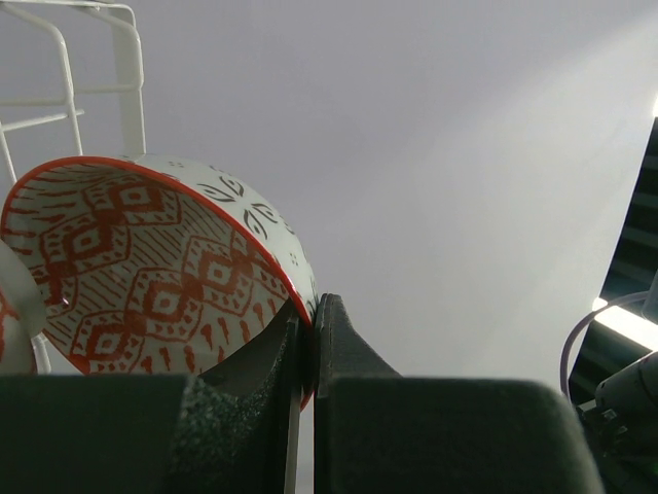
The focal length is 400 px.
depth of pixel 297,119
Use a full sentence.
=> Relative to the camera, pixel 297,119 sits at a depth of 45.2 centimeters.
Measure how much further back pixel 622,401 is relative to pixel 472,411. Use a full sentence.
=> Subtracting the depth of pixel 472,411 from that of pixel 622,401 gives 26.3 centimeters.
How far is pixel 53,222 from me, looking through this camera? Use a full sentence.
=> Measured from the camera, pixel 53,222 is 14.9 centimeters away.
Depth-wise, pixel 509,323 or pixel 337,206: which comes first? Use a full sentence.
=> Comparing pixel 509,323 and pixel 337,206, the smaller distance from the camera belongs to pixel 337,206.
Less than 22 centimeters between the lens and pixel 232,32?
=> No.
